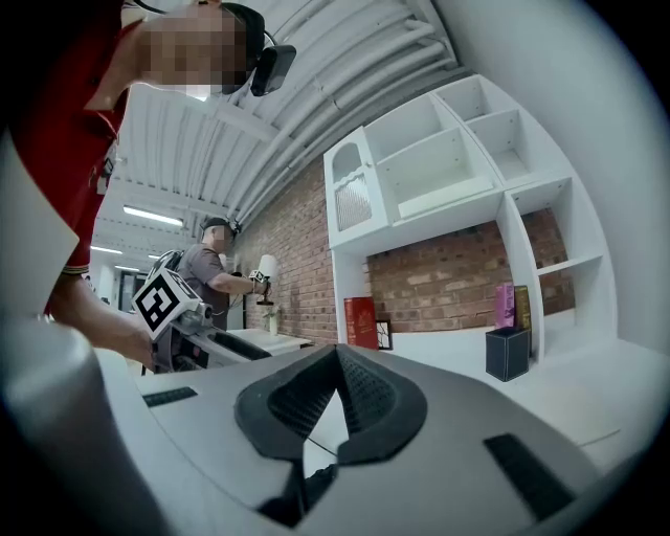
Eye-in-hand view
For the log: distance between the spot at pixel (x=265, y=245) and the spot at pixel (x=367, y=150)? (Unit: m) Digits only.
1.81
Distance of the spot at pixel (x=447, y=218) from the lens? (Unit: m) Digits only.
0.51
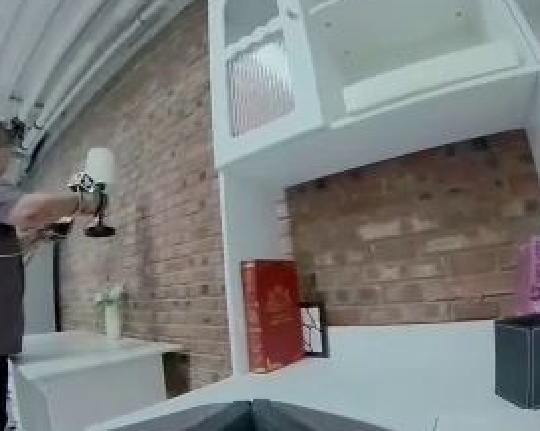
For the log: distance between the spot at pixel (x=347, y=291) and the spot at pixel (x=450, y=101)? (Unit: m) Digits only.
0.56
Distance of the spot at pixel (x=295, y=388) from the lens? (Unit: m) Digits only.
0.54
